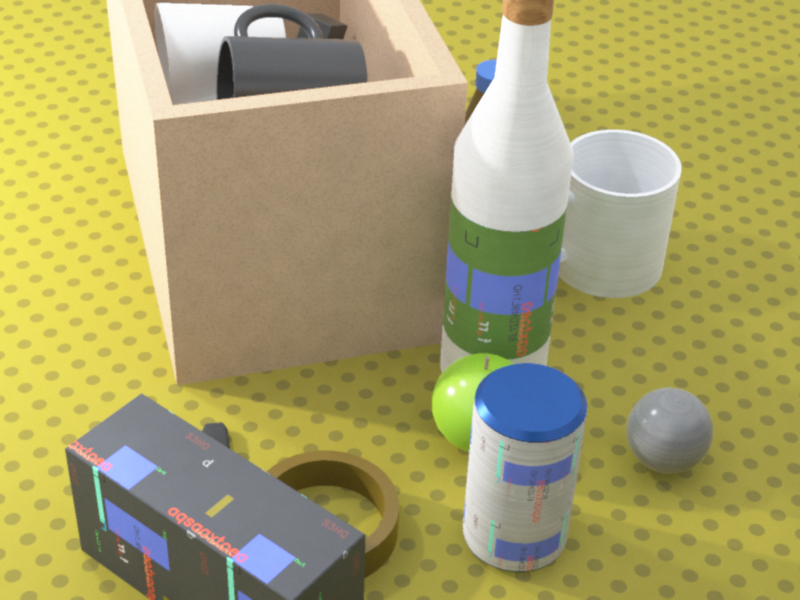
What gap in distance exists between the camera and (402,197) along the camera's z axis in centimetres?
97.3

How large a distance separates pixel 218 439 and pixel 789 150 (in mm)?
597

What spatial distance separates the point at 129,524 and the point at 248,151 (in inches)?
9.55

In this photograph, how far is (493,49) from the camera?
1397 millimetres

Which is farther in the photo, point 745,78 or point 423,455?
point 745,78

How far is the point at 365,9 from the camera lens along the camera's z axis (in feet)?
3.645

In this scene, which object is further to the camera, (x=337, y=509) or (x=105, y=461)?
(x=337, y=509)

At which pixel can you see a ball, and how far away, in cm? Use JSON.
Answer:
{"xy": [669, 430], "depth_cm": 93.7}

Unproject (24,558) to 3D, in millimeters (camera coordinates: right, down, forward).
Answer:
(-232, 160, 901)

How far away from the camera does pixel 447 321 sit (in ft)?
3.304

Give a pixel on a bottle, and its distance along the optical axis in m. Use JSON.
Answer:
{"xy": [508, 203], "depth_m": 0.912}

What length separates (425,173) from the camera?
0.965 meters

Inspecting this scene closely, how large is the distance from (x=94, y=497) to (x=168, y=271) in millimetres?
172

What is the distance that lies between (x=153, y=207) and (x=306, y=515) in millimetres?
279

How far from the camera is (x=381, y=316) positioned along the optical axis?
40.77 inches

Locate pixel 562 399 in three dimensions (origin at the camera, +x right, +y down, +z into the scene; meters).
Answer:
(0.095, 0.058, 0.849)

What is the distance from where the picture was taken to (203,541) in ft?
2.619

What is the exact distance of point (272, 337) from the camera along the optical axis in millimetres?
1020

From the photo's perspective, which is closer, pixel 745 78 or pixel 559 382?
pixel 559 382
